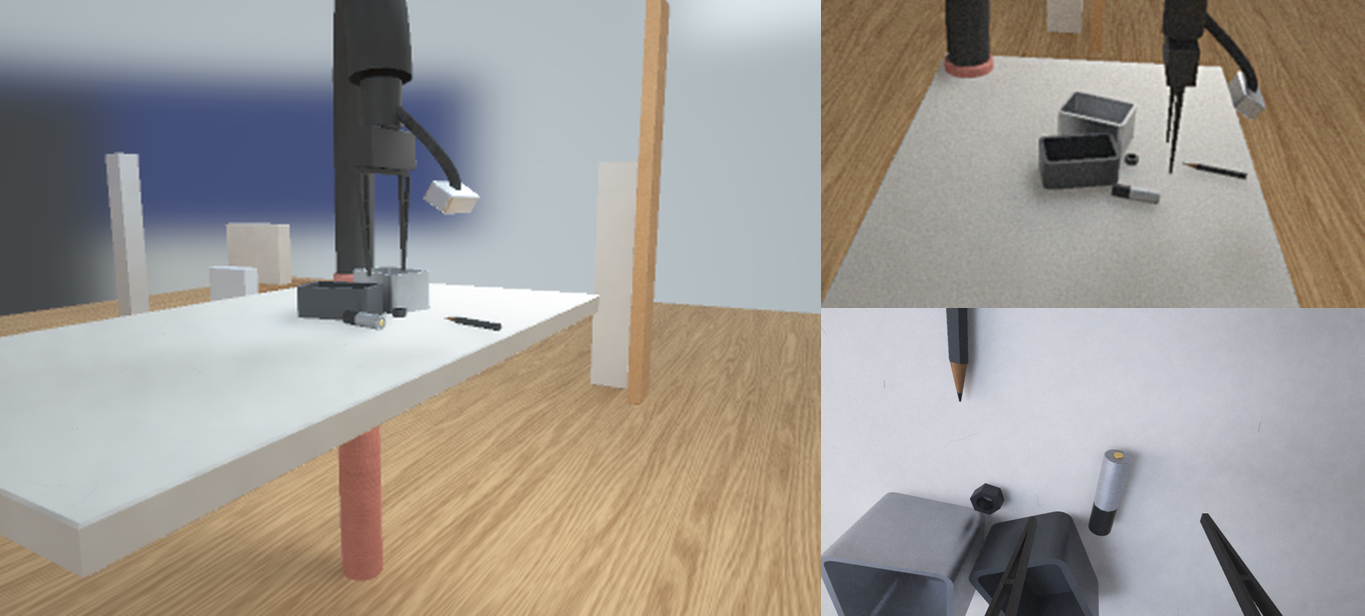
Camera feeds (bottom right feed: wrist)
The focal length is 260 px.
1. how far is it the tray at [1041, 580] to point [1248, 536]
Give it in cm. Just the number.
19.1
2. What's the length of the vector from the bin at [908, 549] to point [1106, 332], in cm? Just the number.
17.4
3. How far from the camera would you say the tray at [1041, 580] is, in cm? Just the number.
24.5
